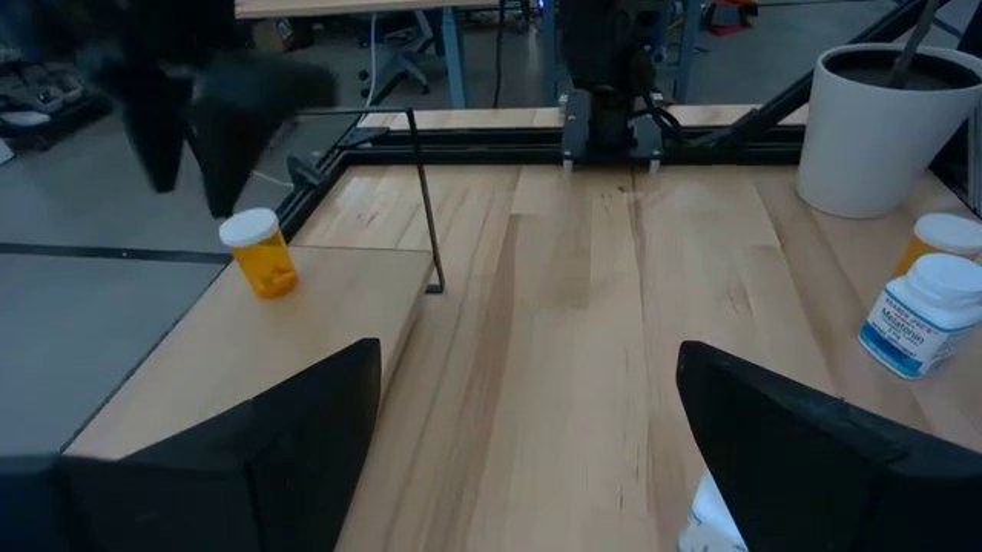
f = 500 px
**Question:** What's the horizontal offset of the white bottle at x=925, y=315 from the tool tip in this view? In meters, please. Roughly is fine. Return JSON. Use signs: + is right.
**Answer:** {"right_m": 0.28}

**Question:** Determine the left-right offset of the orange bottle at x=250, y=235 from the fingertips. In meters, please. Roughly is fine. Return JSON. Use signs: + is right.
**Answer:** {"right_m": -0.20}

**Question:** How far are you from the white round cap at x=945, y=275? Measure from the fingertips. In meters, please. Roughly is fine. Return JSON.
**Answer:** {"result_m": 0.36}

